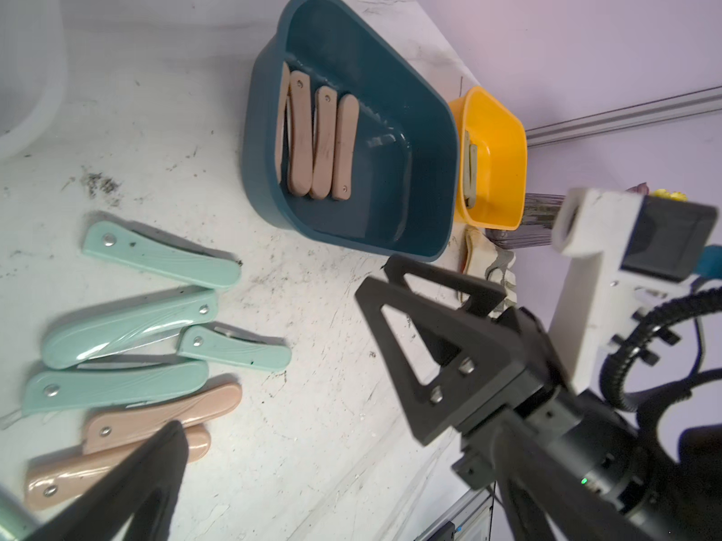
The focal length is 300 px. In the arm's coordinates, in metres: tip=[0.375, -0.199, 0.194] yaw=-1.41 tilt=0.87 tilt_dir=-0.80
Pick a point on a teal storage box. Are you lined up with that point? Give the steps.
Teal storage box: pixel (393, 217)
Going straight down, the gripper lands at: (177, 340)
Gap right in the picture ≈ 0.243 m
Gap up in the picture ≈ 0.103 m
Picture right, in the arm's axes = (cos(yaw), sin(yaw)) = (cos(-1.41), sin(-1.41)) = (0.160, -0.987)
Picture up, in the arm's axes = (-sin(yaw), cos(yaw)) = (0.987, 0.160)
Move = gap right × picture right + gap up × picture up = 0.243 × (0.160, -0.987) + 0.103 × (0.987, 0.160) = (0.141, -0.223) m
Goal = tip + move = (0.375, -0.199) + (0.141, -0.223) = (0.516, -0.422) m
Length of the move = √(0.141² + (-0.223)²) = 0.264 m
Lined up (within 0.02 m)? 0.264 ≥ 0.02, so no
